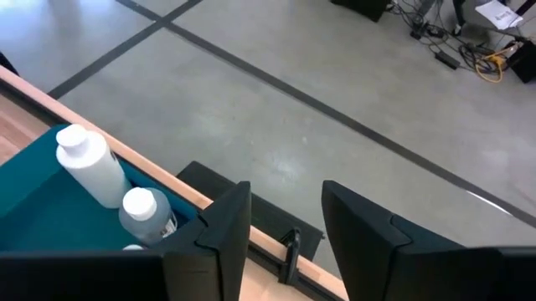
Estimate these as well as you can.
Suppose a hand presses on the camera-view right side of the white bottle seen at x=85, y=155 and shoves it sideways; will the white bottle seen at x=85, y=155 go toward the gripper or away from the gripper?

away from the gripper

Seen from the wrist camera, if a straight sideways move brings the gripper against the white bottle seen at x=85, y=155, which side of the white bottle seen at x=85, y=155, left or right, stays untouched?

left

